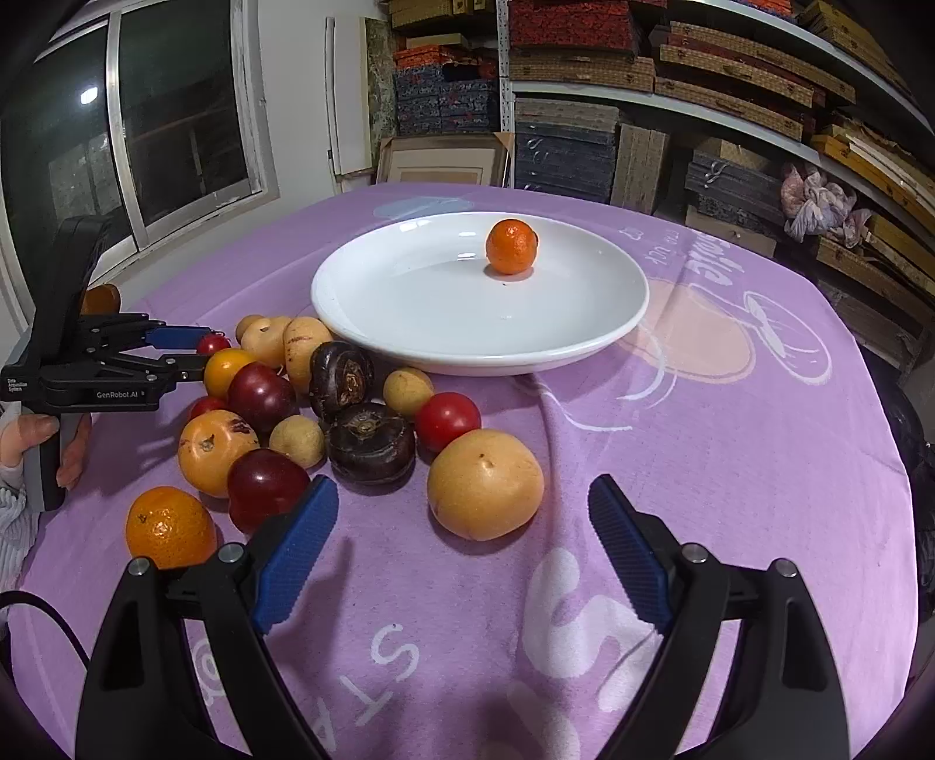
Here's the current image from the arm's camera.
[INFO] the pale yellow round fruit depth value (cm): 13
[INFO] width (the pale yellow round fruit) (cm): 5
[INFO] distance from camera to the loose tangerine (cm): 10
